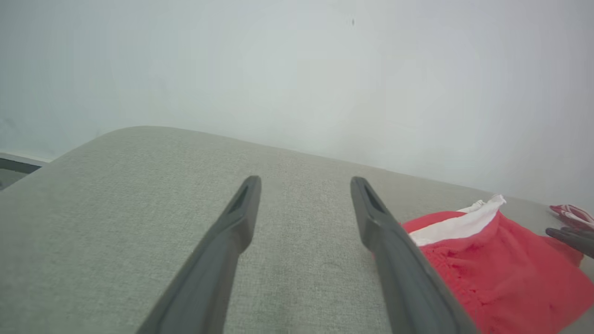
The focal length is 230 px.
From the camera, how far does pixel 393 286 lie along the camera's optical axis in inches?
2.71

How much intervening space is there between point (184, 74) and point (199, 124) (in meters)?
0.120

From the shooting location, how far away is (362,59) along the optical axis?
0.506 m

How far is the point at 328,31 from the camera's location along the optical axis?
479 mm

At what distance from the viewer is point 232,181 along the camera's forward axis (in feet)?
0.966

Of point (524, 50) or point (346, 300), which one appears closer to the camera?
point (346, 300)

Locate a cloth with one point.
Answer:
(570, 213)

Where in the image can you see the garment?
[487,260]

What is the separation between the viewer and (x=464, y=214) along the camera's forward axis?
299mm

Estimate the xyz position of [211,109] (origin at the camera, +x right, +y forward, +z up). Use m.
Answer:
(-0.216, 0.559, 0.168)

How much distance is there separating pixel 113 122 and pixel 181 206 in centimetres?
51.9

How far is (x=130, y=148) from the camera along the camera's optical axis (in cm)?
32.8

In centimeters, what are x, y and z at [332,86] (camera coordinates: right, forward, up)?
(8.3, 53.5, 21.5)

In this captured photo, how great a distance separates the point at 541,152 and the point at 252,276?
87.8 centimetres

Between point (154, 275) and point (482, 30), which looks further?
point (482, 30)

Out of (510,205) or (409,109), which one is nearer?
(510,205)

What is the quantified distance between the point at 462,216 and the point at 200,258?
33.8 centimetres

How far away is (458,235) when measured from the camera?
0.902 feet

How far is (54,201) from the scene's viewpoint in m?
0.220
